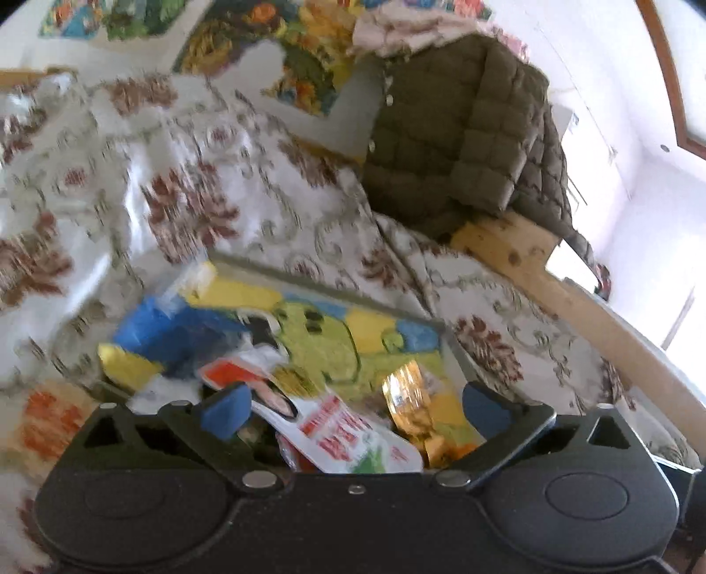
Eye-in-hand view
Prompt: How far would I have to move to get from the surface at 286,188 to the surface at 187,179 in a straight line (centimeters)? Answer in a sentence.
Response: I'd say 17.5 centimeters.

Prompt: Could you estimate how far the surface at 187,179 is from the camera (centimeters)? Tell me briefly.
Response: 41.2 centimeters from the camera.

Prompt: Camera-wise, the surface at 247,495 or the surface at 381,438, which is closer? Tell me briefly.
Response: The surface at 247,495, by the look of it.

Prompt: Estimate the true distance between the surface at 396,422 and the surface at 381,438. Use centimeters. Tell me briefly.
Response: Straight line: 4.2 centimeters.

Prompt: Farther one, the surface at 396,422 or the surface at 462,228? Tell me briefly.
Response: The surface at 462,228, by depth.

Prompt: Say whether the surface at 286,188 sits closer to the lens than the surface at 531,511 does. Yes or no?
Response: no

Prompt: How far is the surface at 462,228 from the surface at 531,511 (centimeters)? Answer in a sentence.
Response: I'd say 70.2 centimeters.

